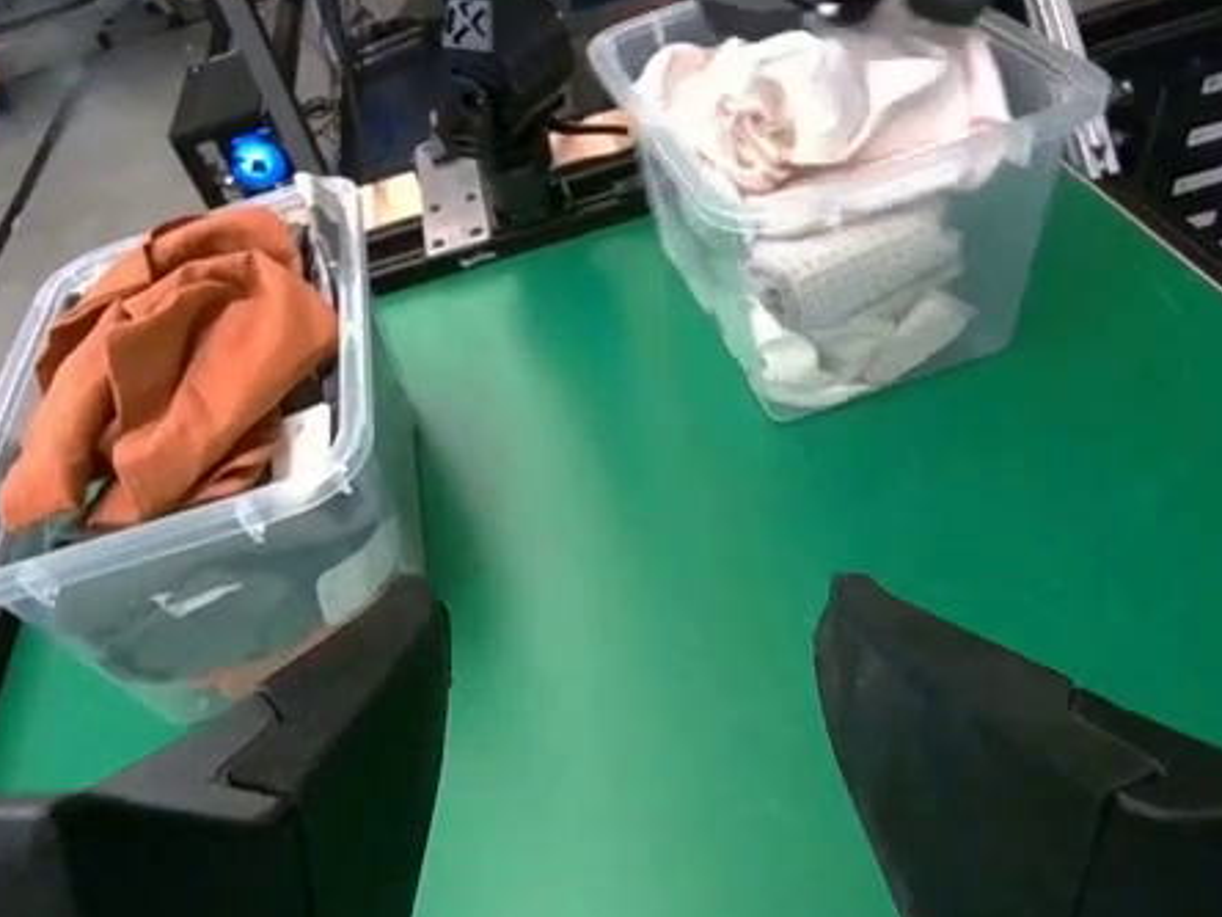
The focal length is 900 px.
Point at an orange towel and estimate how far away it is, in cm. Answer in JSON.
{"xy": [199, 329], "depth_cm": 42.1}
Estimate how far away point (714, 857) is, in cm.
35.8
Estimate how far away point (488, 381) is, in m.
0.600
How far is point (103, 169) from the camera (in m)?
3.494
